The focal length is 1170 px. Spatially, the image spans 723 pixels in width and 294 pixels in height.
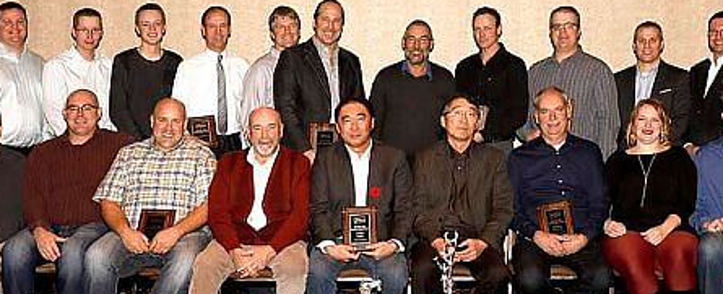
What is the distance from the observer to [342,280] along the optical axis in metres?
5.51

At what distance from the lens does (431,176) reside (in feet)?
19.0

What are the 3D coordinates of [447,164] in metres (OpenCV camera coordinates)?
(0.43, 0.09, 5.79)

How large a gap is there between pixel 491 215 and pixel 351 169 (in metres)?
0.73

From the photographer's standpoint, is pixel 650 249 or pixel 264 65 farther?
pixel 264 65

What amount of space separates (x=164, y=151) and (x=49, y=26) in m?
2.96

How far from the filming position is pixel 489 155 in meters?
5.78

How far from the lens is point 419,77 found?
6.54 m

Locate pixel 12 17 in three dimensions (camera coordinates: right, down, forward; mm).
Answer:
(-1953, -726, 6602)

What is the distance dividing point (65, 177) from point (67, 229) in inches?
10.2

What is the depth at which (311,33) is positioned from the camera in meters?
8.62

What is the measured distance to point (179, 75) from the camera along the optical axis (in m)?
6.70

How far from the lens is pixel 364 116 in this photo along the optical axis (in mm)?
5735

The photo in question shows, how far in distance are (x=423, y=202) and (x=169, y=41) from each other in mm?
3287

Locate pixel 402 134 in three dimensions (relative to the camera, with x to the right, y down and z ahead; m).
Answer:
(0.23, -0.07, 6.49)

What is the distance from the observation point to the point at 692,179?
568 cm

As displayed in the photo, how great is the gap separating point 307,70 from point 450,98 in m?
0.82

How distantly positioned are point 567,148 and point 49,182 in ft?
8.53

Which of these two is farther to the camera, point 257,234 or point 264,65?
point 264,65

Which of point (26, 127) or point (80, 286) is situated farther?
point (26, 127)

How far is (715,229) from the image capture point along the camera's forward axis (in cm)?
555
